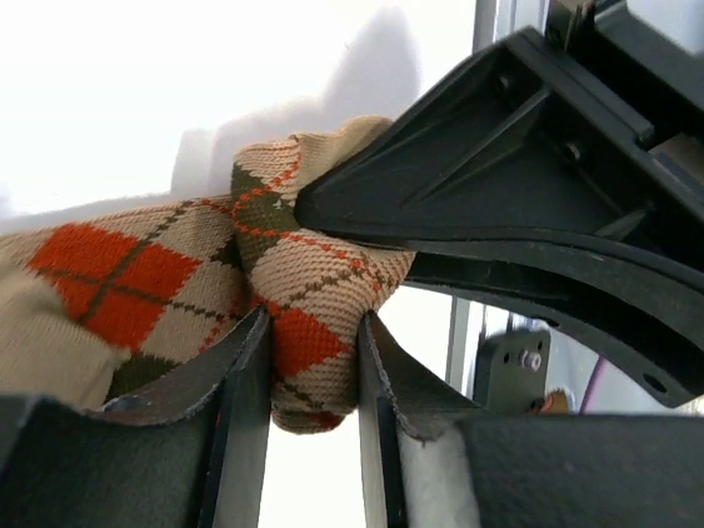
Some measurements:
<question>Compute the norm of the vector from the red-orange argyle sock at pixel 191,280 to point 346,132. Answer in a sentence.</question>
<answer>Point 346,132 lies at a distance from the red-orange argyle sock at pixel 191,280 of about 0.066 meters.</answer>
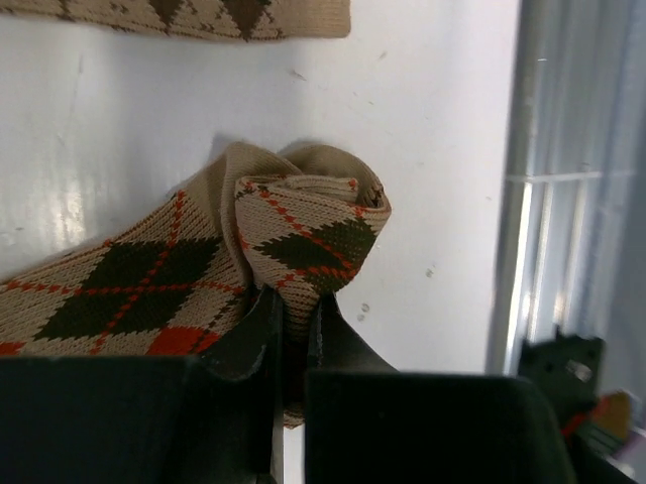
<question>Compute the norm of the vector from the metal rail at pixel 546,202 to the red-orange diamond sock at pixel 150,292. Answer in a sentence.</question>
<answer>The red-orange diamond sock at pixel 150,292 lies at a distance from the metal rail at pixel 546,202 of about 0.208 meters.</answer>
